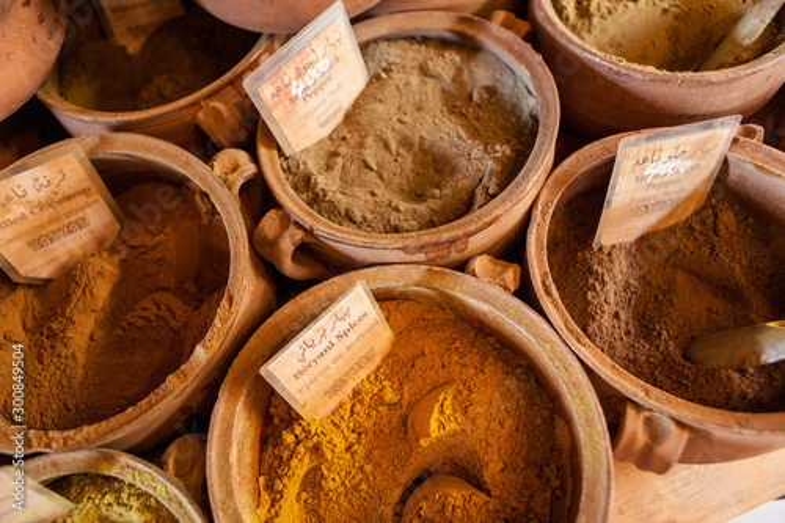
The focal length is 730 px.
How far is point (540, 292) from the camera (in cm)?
54.8
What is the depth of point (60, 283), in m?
0.64
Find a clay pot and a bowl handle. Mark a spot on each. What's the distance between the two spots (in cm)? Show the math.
Clay pot: pixel (427, 241), depth ~ 55.9 cm
Bowl handle: pixel (286, 245), depth ~ 58.2 cm
Gap in the image plane ~ 11.2 cm
Depth gap = 58.2 - 55.9 = 2.3 cm
Straight-line distance = sqrt(gap in the image plane**2 + depth gap**2) = sqrt(11.2**2 + 2.3**2) = 11.4 cm
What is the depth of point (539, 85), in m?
0.62
